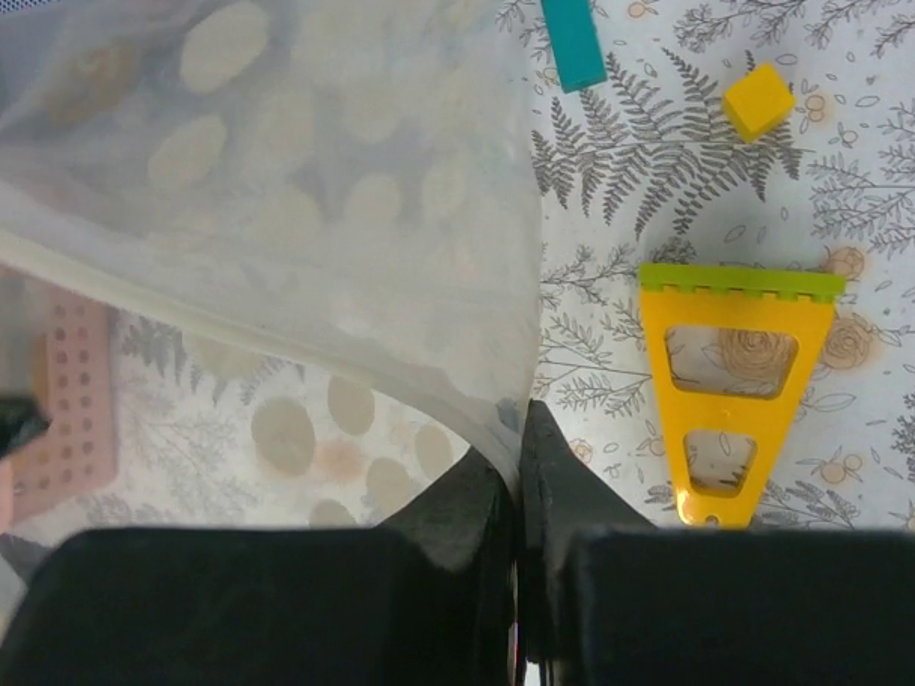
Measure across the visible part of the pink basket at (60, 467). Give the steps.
Physical size ≈ 13.0 cm
Edges: (21, 521), (109, 323)
Size in pixels = √((109 - 21)² + (521 - 323)²) = 217 px
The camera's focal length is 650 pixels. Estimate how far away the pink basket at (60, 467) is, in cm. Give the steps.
Depth = focal length · physical size / size in pixels = 650 · 13.0 / 217 = 38.9 cm
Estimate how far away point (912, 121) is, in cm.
32.0
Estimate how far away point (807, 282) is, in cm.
30.7
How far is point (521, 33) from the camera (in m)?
0.363
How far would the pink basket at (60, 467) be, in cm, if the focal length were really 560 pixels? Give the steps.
Depth = focal length · physical size / size in pixels = 560 · 13.0 / 217 = 33.5 cm
